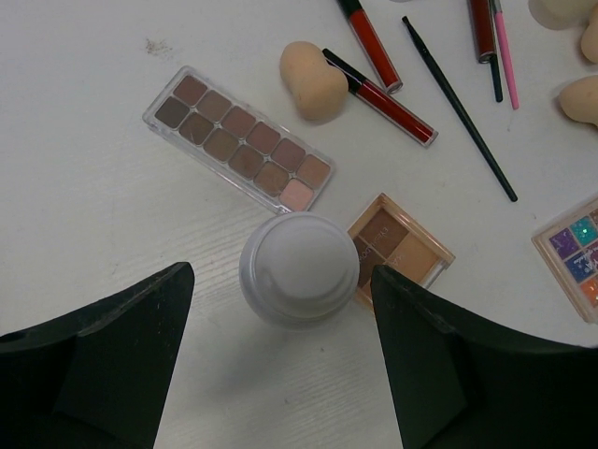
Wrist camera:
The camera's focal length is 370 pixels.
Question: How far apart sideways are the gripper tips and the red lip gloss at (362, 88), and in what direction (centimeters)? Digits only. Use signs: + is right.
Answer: 5.2

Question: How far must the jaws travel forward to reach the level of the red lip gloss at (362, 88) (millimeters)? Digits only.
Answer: 163

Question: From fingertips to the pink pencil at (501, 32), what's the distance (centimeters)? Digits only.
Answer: 27.6

